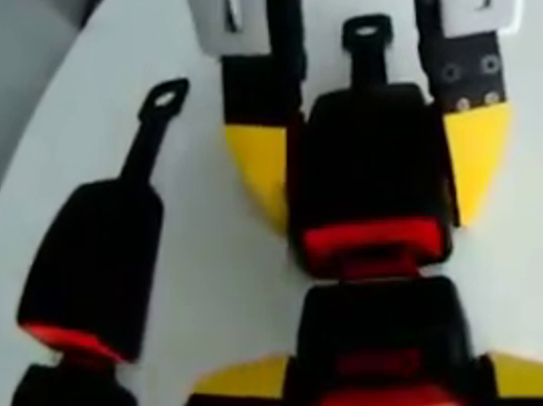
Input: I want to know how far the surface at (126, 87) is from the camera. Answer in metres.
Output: 0.26 m
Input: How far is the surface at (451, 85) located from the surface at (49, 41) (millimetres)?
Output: 341 mm
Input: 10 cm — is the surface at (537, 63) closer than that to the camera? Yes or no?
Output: no
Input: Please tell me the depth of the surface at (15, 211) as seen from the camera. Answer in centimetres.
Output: 23 cm
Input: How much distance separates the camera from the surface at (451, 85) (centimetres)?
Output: 11 cm
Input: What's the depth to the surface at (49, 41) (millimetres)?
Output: 319 mm
